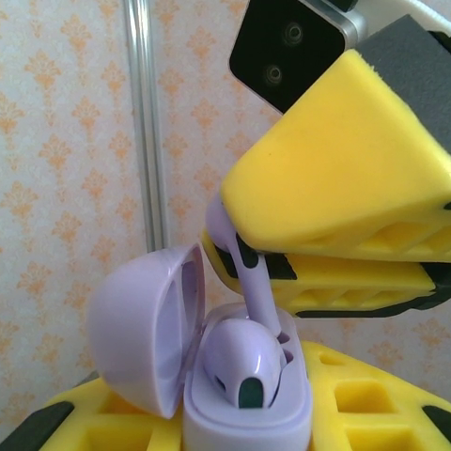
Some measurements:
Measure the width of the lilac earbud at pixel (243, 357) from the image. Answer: 1.3 centimetres
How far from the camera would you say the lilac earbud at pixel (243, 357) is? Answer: 5.4 centimetres
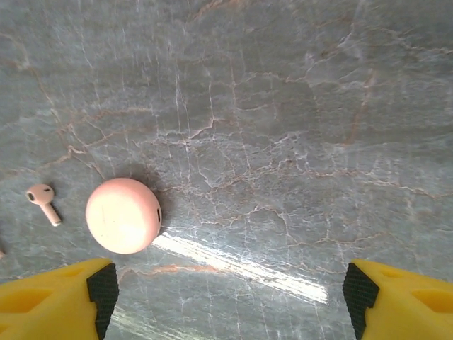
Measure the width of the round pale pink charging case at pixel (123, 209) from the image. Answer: 4.8 centimetres
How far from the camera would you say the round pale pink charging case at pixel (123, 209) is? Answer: 16.8 centimetres
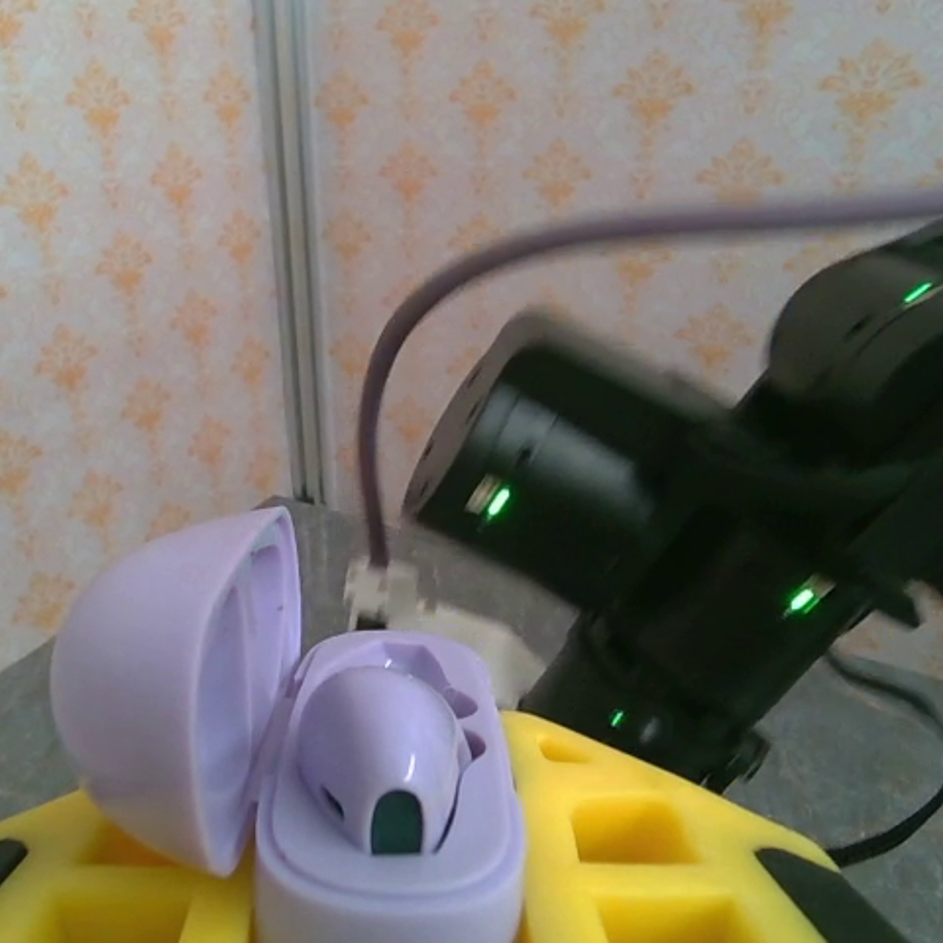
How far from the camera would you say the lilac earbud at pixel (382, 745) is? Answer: 5.5 centimetres
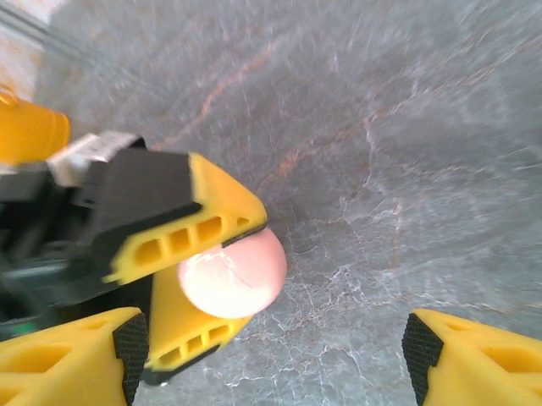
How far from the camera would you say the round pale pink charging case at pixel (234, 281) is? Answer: 14.0 centimetres
